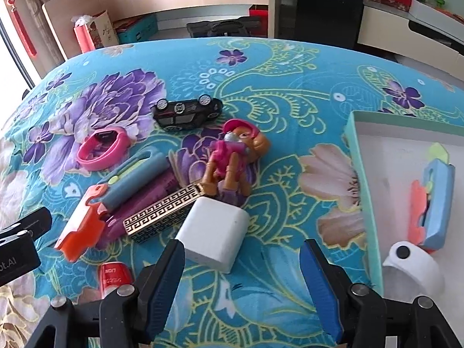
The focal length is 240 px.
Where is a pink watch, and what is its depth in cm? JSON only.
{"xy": [113, 139], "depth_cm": 23.4}
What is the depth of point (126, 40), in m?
1.191
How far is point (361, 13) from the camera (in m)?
0.830
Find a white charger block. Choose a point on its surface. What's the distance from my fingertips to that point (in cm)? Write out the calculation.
Where the fingertips would meet: at (242, 248), depth ≈ 12.9 cm
White charger block: at (214, 228), depth ≈ 15.5 cm
Ahead = object depth - fingertip depth = 15.5 - 12.9 = 2.6 cm
Right of the fingertips ≈ -1.8 cm
Down from the fingertips ≈ -0.6 cm
Total distance = √(ahead² + right² + down²) = √(2.6² + (-1.8)² + (-0.6)²) = 3.2 cm
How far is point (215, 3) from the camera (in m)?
1.091
